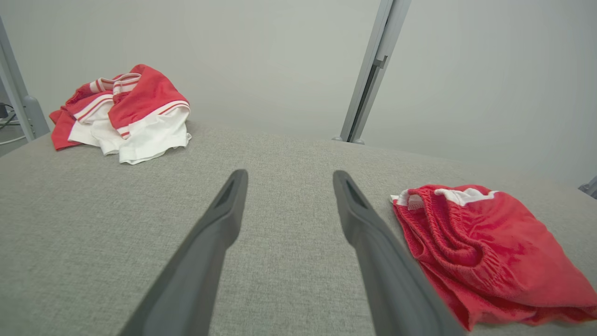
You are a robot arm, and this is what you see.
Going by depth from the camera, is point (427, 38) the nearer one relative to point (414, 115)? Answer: yes
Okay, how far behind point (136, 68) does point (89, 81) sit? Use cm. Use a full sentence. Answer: Along the optical axis, point (89, 81) lies beyond point (136, 68) by 25 centimeters.
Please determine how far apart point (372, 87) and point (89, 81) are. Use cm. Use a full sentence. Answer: The segment joining point (372, 87) and point (89, 81) has a length of 83 centimeters.
